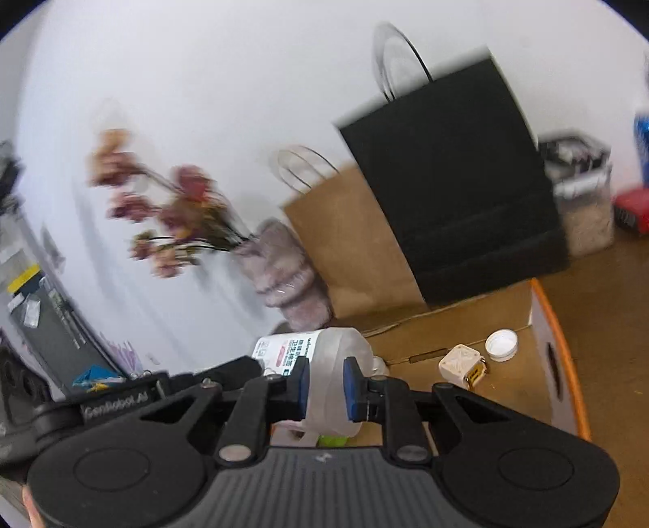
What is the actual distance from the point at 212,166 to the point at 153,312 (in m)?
0.811

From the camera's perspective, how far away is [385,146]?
1.250ft

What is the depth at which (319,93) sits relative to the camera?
1.482ft

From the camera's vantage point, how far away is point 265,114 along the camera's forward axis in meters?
0.507

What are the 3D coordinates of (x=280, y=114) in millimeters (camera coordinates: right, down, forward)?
(-86, -340, 499)

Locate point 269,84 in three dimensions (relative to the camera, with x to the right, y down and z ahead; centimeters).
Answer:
(-10.8, -39.5, 46.6)

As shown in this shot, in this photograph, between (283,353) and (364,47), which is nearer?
(283,353)

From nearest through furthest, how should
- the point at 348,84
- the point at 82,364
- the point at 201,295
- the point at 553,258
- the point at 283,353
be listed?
the point at 283,353
the point at 553,258
the point at 348,84
the point at 201,295
the point at 82,364

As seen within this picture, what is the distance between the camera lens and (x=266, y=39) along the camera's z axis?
407 millimetres

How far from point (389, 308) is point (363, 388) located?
468mm

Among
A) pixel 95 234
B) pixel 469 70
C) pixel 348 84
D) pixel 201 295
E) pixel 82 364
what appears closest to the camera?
pixel 469 70

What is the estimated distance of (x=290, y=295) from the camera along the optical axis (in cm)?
60.9

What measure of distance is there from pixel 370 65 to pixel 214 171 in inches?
16.48

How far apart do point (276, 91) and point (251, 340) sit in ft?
2.462

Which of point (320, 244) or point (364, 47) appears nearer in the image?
point (364, 47)

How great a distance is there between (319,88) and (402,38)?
0.176 m

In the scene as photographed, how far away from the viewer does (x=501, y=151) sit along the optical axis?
1.028 feet

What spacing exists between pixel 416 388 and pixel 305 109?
49.5 cm

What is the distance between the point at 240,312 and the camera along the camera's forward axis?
2.968 feet

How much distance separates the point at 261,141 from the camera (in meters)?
0.548

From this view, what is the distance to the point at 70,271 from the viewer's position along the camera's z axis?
1412 millimetres

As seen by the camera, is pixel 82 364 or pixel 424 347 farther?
pixel 82 364

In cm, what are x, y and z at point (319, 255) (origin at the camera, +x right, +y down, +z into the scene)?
(-1.3, -7.5, 60.8)
